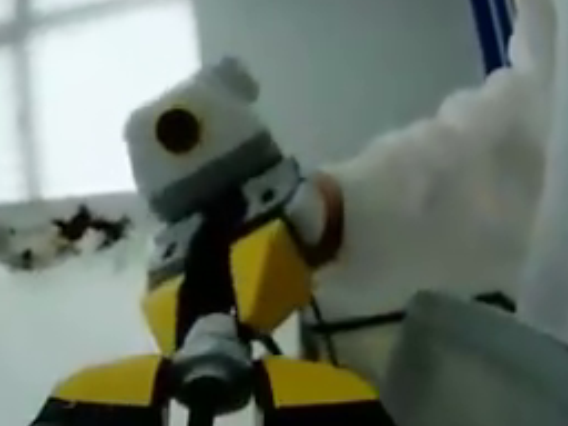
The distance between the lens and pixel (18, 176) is 2.484 metres.
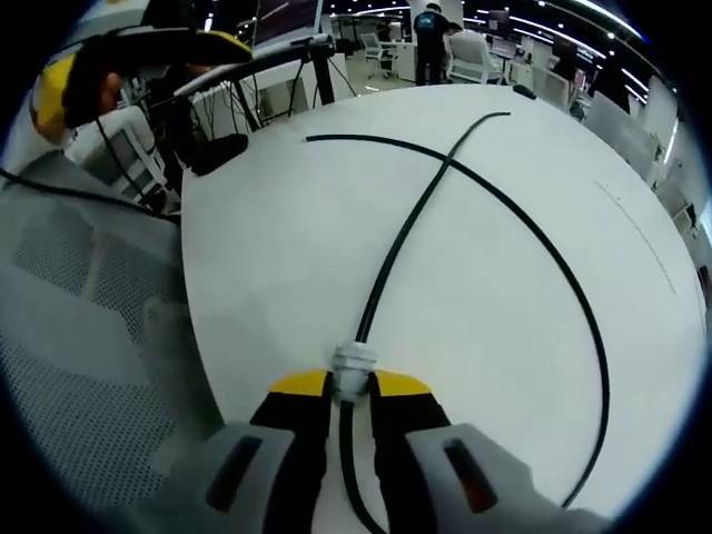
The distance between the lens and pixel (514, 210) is 0.182 metres.
